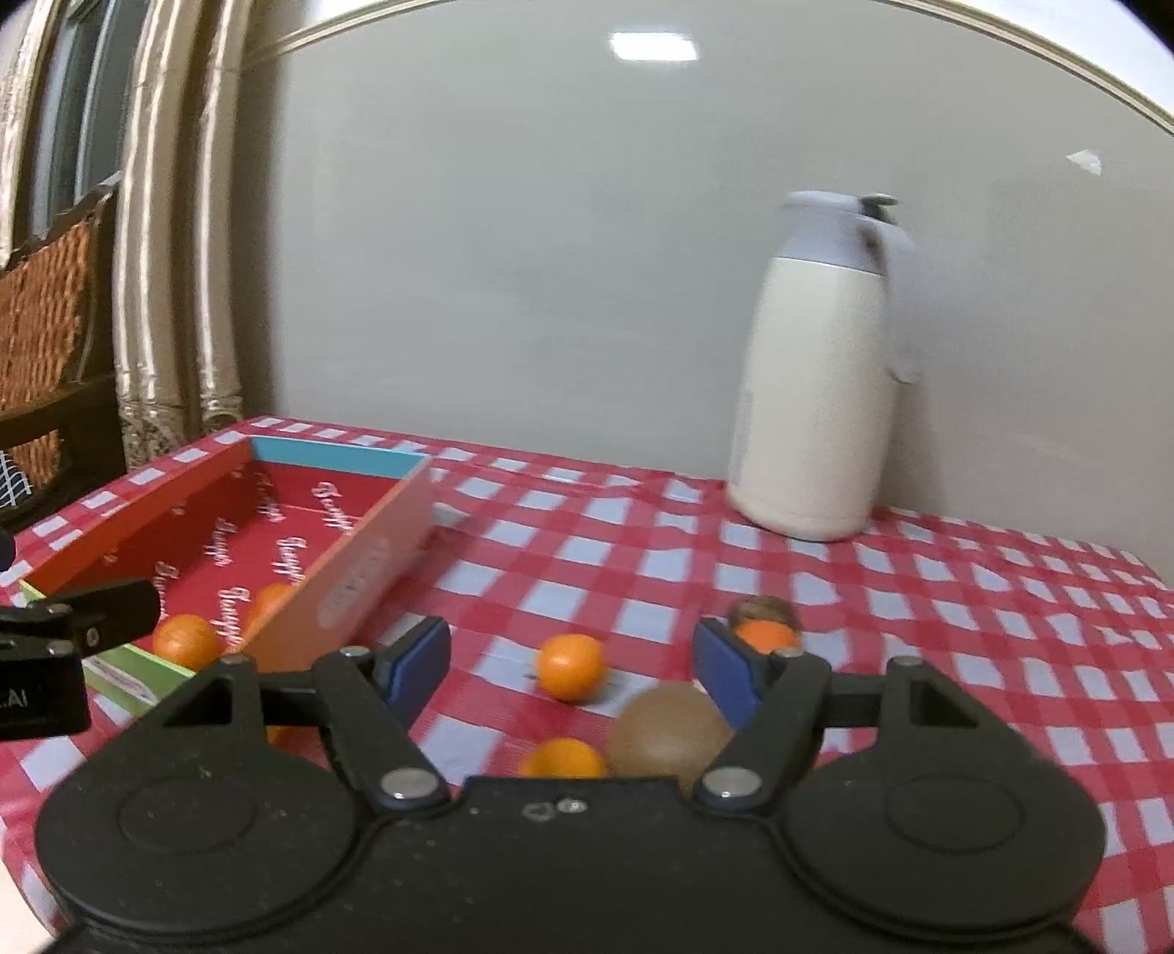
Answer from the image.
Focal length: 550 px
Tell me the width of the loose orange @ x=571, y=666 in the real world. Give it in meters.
0.034 meters.
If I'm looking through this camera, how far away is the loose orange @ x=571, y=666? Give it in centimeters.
23.4 centimeters.
